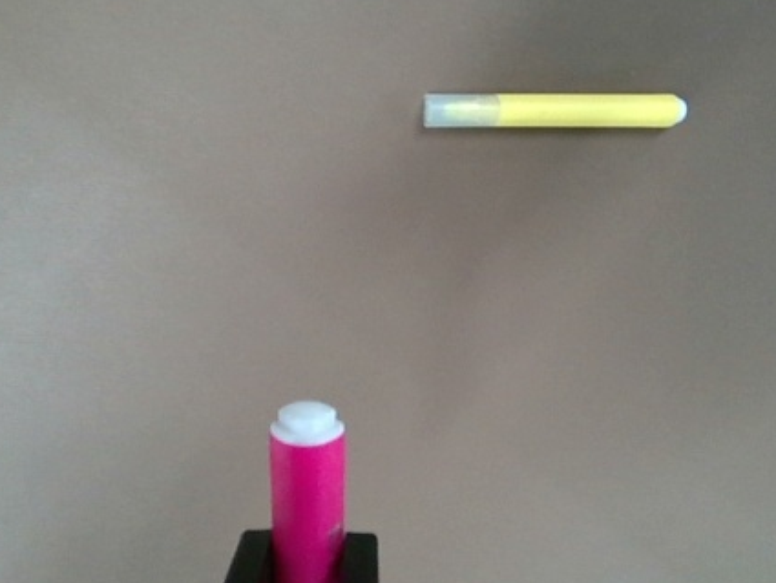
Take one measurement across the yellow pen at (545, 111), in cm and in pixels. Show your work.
Actual size ≈ 13.9 cm
Endpoints: (422, 111), (687, 111)
Size in pixels = 687 − 422 = 265 px
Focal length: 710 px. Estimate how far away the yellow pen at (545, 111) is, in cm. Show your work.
Depth = focal length × actual size / size in pixels = 710 × 13.9 / 265 = 37.2 cm
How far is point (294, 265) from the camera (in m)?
0.367
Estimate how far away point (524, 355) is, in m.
0.400
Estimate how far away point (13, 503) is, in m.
0.390
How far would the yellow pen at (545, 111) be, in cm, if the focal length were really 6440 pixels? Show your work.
Depth = focal length × actual size / size in pixels = 6440 × 13.9 / 265 = 337.8 cm
